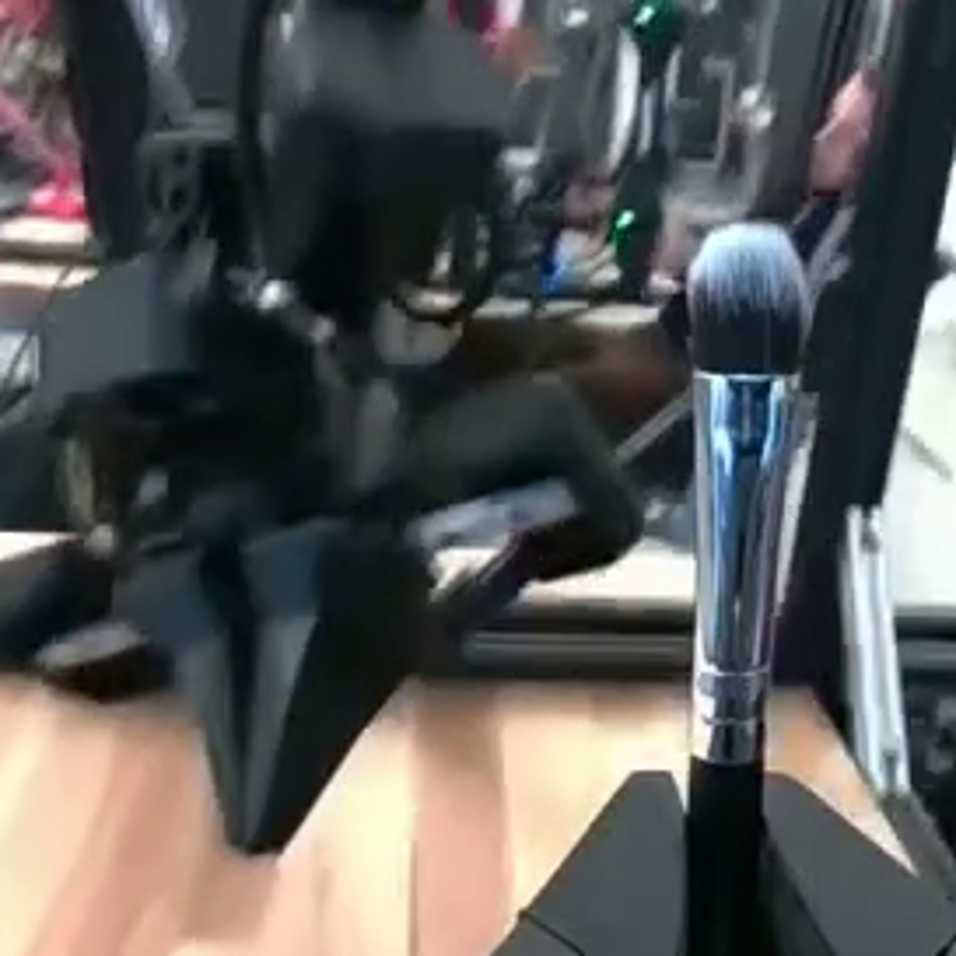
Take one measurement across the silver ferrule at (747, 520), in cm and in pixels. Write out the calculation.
Physical size ≈ 3.2 cm
Endpoints: (747, 376), (747, 761)
Apparent size = 761 − 376 = 385 px
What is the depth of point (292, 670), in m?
0.29
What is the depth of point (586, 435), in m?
0.29
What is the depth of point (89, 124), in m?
0.50
